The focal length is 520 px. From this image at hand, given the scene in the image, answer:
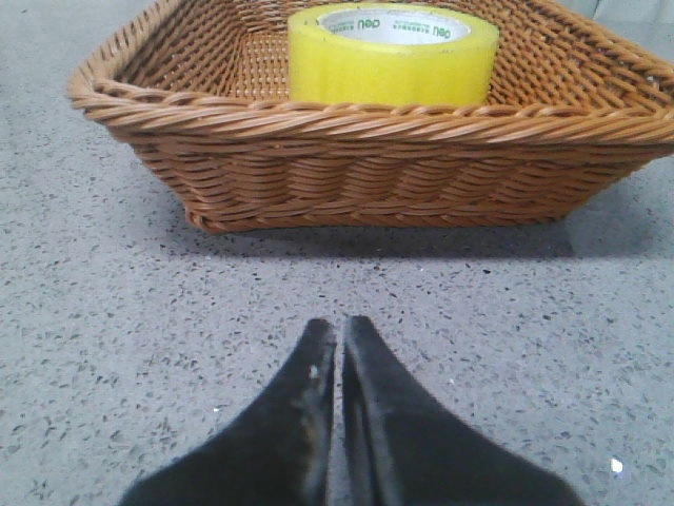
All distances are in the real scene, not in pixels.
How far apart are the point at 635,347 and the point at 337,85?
16.5cm

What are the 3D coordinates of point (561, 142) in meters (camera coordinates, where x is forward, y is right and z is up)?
(0.179, 0.077, 0.030)

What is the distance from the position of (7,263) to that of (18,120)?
147 mm

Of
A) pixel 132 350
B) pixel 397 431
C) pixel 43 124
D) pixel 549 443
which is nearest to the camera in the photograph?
pixel 397 431

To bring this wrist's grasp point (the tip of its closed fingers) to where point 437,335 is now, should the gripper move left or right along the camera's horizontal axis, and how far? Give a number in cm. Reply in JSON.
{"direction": "right", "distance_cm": 3.6}

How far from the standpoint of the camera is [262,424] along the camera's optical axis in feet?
0.22

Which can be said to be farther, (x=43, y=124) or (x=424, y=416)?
(x=43, y=124)

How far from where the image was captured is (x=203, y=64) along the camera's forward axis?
312 mm

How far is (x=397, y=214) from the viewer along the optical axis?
0.738ft

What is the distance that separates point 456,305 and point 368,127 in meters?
0.08

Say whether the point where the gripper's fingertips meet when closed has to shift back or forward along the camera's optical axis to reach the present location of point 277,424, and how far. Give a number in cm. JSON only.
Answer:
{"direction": "back", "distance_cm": 4.8}

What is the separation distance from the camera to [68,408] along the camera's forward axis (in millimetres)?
155

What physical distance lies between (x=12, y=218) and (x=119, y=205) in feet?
0.14

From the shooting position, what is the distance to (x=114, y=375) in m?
0.17

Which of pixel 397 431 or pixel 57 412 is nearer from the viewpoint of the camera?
pixel 397 431

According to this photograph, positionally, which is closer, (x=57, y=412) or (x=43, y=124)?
(x=57, y=412)

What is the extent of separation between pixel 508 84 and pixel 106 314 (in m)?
0.27

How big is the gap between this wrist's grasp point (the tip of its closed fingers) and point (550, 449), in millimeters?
75

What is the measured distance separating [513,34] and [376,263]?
8.53 inches

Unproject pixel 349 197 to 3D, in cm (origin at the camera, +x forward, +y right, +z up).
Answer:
(21.1, 0.5, 1.4)

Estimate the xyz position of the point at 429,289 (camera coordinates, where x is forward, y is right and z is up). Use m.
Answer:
(0.204, 0.036, -0.022)

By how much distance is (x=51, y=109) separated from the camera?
330 mm

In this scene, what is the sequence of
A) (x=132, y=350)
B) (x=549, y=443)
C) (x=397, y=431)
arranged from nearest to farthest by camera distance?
(x=397, y=431), (x=549, y=443), (x=132, y=350)

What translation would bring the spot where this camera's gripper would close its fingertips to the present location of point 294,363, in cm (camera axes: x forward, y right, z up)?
(-2.8, -0.7, 1.1)

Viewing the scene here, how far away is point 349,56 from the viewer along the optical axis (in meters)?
0.24

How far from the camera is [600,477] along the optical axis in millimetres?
143

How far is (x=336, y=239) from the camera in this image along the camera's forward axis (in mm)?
228
